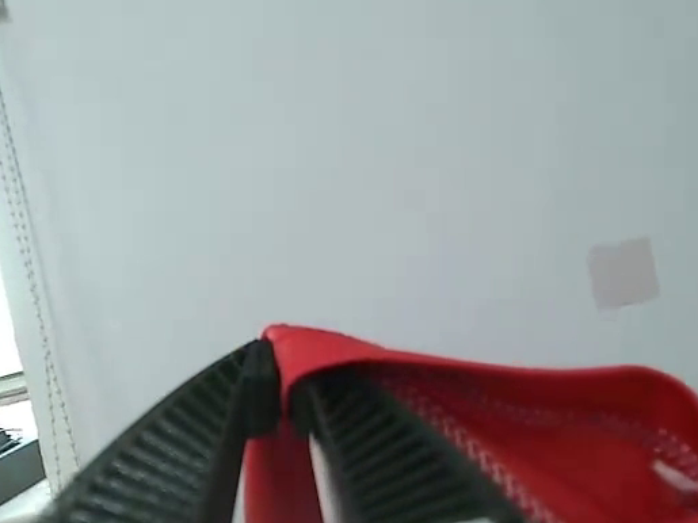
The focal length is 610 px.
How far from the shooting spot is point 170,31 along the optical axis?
59.3 centimetres

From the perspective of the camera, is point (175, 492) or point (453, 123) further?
point (453, 123)

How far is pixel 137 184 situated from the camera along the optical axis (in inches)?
23.52

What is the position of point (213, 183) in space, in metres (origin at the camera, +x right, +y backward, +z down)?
(-0.134, -0.595, -0.077)

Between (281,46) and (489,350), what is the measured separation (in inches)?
13.98

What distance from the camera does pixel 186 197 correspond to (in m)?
0.597

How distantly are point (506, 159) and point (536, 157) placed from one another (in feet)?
0.090

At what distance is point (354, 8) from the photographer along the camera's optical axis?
1.929ft

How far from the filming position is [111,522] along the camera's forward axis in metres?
0.080

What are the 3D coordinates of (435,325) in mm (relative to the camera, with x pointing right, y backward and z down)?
(83, -595, 62)

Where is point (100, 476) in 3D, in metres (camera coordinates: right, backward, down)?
(-0.036, -0.088, 0.031)

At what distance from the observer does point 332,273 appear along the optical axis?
23.47 inches

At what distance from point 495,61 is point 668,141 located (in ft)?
0.574

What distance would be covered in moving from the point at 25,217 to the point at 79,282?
8.4 cm

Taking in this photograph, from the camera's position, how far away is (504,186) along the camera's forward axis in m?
0.589

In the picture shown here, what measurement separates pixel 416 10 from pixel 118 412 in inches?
19.33

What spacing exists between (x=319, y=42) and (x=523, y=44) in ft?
0.633

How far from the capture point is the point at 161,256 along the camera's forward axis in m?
0.599

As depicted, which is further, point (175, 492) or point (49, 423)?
point (49, 423)

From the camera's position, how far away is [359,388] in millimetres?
117
